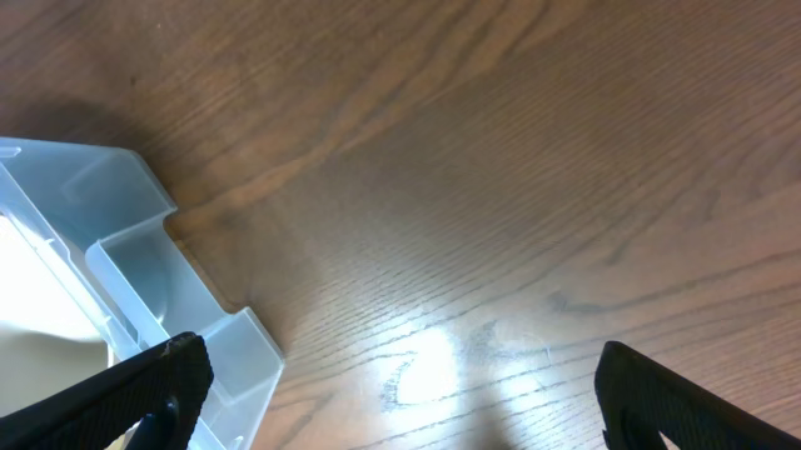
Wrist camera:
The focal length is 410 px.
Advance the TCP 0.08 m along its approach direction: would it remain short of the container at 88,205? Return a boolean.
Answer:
True
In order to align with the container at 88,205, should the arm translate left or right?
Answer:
Left.
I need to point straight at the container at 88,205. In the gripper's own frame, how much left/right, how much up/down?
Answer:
Left by 0.214 m, down by 0.033 m.
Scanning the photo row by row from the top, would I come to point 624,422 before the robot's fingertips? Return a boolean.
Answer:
False.
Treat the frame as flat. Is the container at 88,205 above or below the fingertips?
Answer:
Above.
